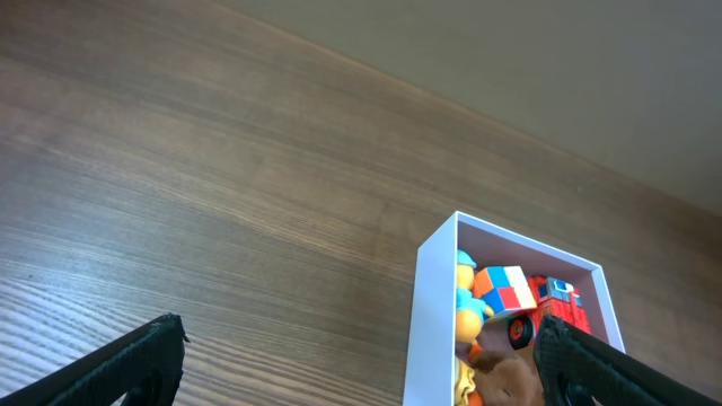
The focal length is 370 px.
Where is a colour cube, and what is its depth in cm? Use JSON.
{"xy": [502, 289], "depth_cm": 39.8}
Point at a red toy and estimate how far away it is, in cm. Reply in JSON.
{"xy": [555, 293], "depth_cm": 39.8}
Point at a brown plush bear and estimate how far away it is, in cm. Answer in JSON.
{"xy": [508, 381], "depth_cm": 32.7}
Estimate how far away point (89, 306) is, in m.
0.308
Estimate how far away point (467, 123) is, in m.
0.643
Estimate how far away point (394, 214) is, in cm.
47.3
